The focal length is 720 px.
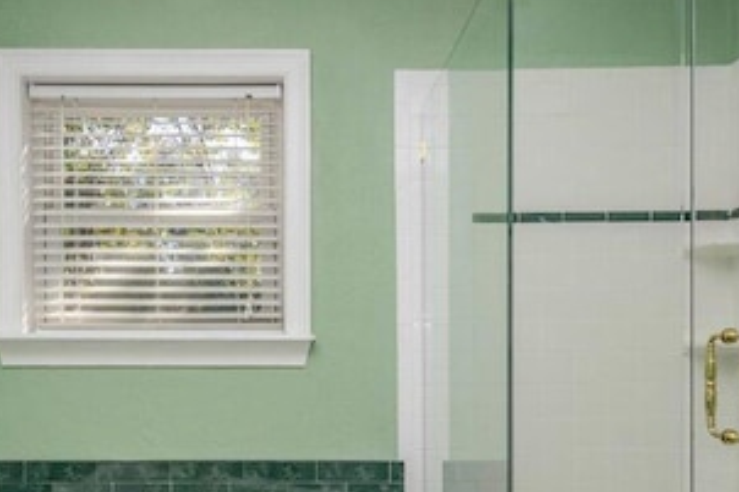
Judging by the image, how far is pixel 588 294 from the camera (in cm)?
183

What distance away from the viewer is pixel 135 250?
7.31 feet

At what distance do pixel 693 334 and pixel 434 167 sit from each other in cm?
84

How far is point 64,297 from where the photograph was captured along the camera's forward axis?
221 cm

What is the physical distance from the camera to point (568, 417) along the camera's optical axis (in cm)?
175

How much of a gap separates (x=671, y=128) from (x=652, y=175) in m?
0.11

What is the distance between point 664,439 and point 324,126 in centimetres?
131

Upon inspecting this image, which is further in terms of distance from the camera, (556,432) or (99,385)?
(99,385)

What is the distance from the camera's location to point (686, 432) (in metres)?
1.74

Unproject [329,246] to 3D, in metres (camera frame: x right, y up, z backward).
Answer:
(-0.13, -0.01, -2.28)

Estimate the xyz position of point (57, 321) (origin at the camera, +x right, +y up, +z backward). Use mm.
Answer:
(-994, -240, -2203)

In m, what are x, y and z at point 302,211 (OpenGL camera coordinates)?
(-0.22, 0.10, -2.27)

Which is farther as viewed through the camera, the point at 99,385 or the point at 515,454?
the point at 99,385

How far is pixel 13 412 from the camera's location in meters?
2.11

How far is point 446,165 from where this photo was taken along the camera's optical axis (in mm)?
2079

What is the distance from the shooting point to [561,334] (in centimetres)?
176

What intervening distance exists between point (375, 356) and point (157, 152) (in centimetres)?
94

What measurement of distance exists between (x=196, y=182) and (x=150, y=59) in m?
0.40

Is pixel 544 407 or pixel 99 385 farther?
pixel 99 385

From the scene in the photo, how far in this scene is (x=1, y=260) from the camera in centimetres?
214

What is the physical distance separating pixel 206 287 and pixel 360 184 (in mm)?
578
